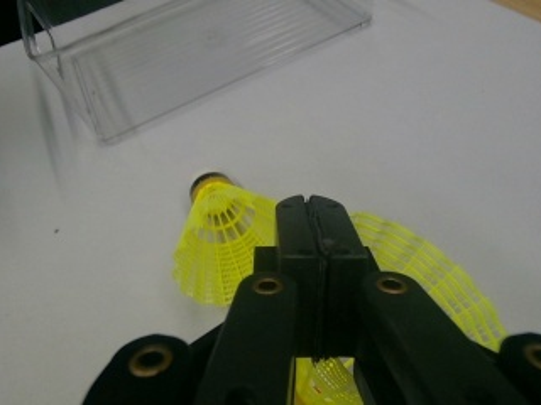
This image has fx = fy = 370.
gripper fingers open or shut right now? The fingers look shut, with their tips together.
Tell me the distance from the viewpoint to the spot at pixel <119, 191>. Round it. 0.25 m.
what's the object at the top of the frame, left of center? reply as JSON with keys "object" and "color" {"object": "plastic tray", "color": "clear"}
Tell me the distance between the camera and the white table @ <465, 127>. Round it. 0.24 m.
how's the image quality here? Slightly soft and grainy, dim lighting
